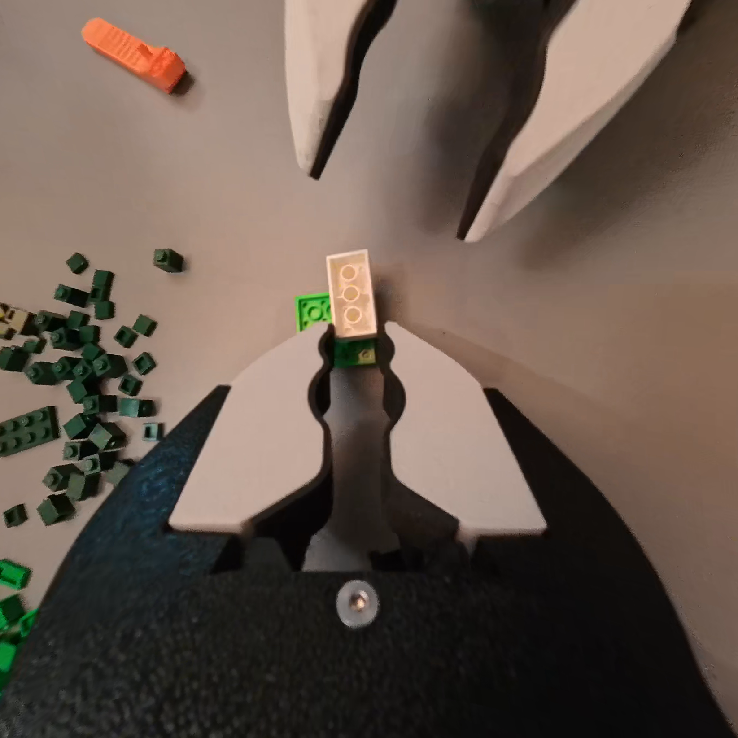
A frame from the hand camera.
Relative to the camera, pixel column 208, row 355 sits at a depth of 16 centimetres.
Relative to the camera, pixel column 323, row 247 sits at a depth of 16 centimetres.
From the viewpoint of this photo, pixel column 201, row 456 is 7 centimetres away.
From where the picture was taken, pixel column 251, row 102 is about 17 centimetres away.
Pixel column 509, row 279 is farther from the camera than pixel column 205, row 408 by 6 centimetres.
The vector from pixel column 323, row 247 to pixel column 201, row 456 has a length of 11 centimetres.
